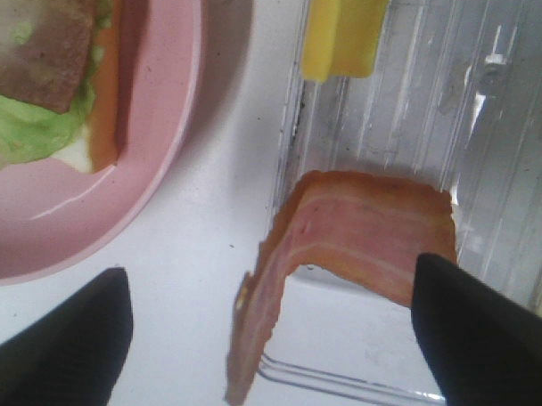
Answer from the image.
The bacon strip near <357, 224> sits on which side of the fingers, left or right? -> right
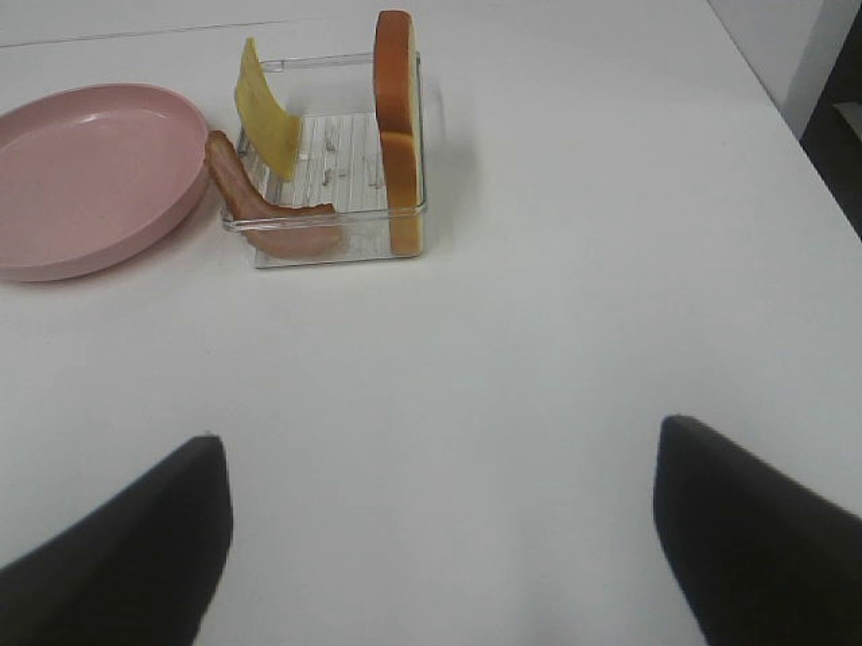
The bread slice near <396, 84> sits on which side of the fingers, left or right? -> left
